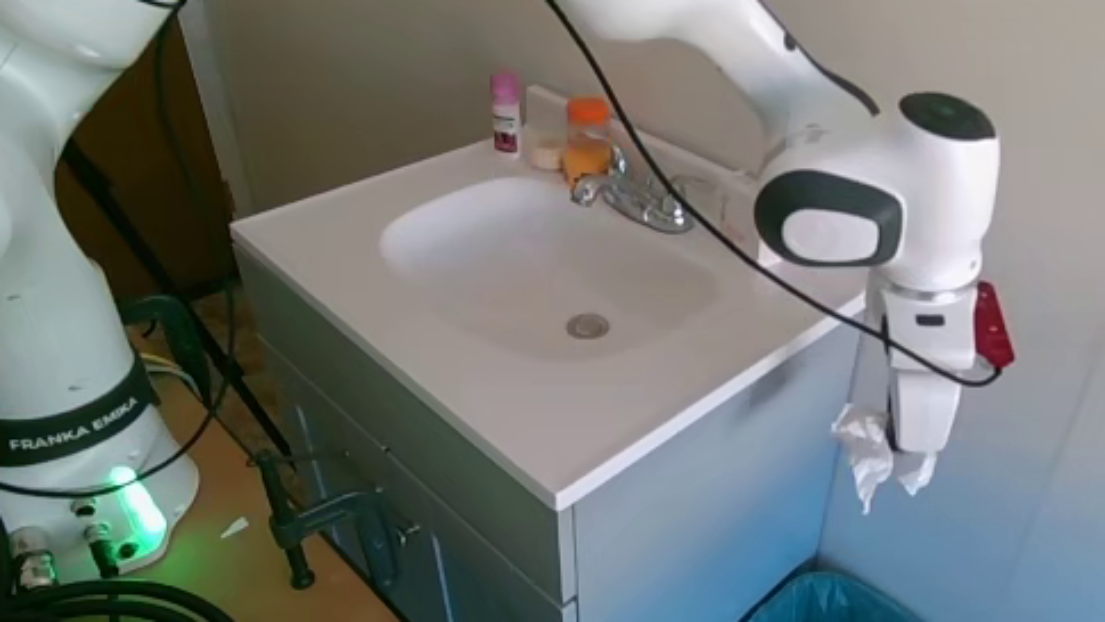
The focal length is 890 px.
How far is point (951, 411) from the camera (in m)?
0.68
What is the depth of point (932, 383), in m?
0.68
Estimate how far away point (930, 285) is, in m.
0.68
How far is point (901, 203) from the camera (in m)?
0.63
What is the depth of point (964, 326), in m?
0.67
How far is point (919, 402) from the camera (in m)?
0.68
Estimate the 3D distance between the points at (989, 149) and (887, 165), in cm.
7.0
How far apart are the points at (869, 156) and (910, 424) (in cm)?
21.1
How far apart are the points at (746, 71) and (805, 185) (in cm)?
12.5
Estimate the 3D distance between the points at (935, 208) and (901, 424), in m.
0.17
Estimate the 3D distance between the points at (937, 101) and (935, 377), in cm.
20.3
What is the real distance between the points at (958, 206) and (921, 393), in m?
0.14
